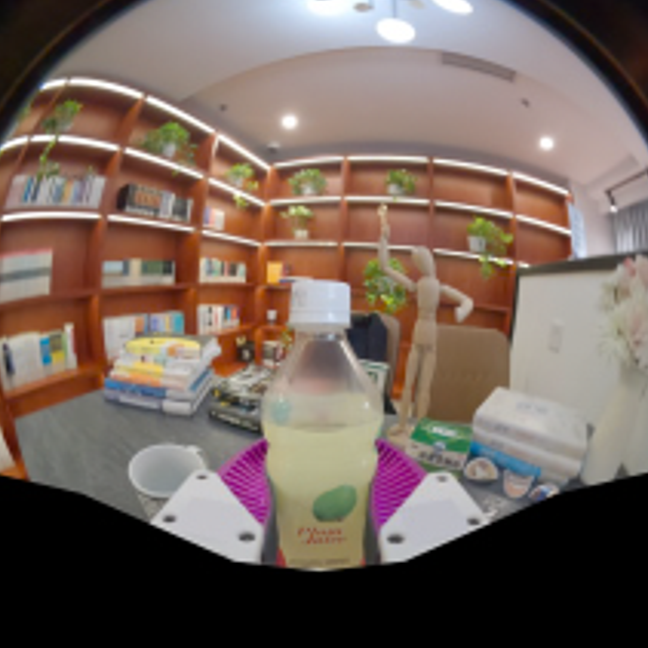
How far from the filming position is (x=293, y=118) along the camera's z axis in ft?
5.74

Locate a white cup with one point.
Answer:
(167,471)

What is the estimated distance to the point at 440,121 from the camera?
1488 millimetres

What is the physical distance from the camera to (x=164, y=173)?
1.52 m

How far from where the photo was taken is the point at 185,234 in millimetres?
1785

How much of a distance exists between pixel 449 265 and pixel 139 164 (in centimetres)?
260.6

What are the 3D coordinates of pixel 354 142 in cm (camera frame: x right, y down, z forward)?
(29.4, -171.2, 209.9)

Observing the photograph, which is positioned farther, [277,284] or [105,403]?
[277,284]

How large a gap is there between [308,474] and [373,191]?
100.87 inches

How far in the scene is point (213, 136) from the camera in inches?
63.94

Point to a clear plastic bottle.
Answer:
[320, 431]

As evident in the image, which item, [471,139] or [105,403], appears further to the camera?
[471,139]

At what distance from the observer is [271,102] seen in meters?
1.52

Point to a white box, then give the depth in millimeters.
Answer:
[532, 434], 284 millimeters

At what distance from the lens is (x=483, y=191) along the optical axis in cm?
192.6

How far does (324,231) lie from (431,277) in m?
2.27

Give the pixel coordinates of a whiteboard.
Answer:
[591, 339]

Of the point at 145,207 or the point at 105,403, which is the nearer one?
the point at 105,403

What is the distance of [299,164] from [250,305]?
1579 mm

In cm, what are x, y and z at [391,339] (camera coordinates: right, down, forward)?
(27.5, 6.2, 106.9)

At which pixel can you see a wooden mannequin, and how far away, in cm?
(425, 299), 37.8 cm

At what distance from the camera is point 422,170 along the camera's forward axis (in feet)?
6.84
